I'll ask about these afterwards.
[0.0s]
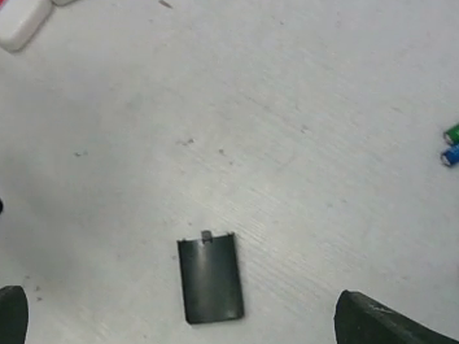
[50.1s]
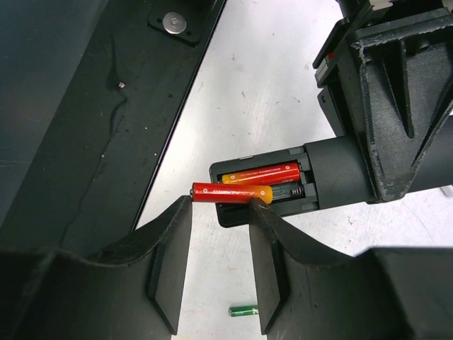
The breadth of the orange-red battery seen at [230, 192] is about 10 mm.
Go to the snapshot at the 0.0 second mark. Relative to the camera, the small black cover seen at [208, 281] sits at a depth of 332 mm.
